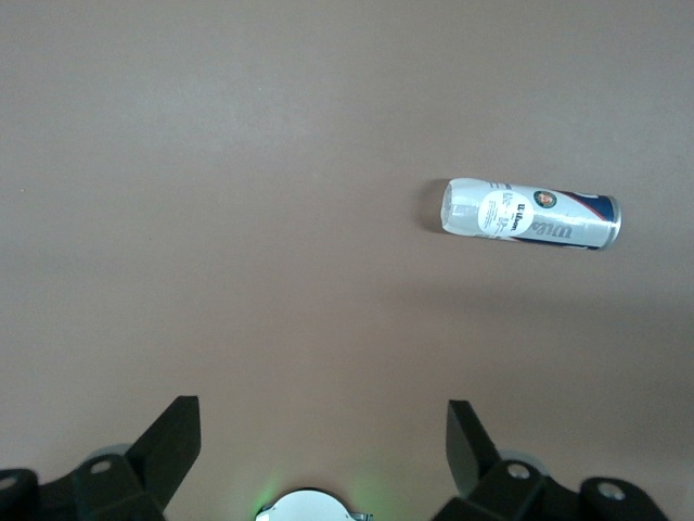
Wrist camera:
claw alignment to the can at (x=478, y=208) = 0.171m to the right, 0.100m up
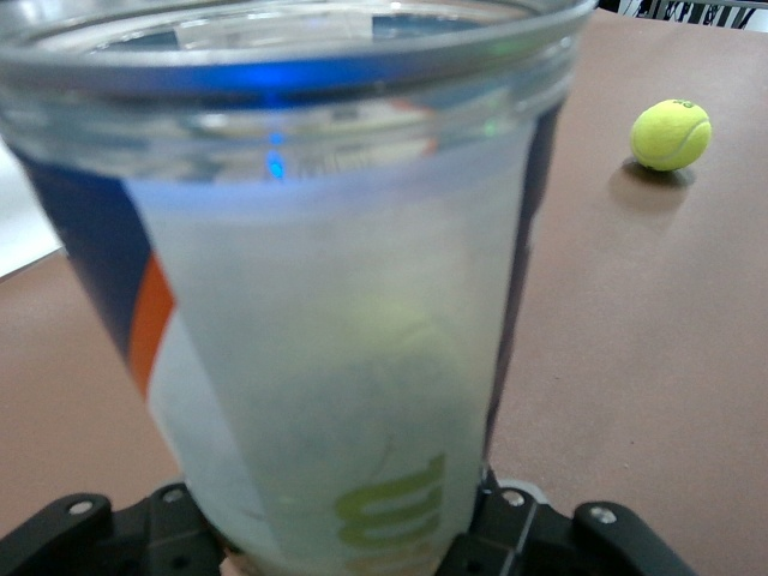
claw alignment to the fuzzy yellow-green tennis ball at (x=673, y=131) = 0.279m to the right, 0.190m up
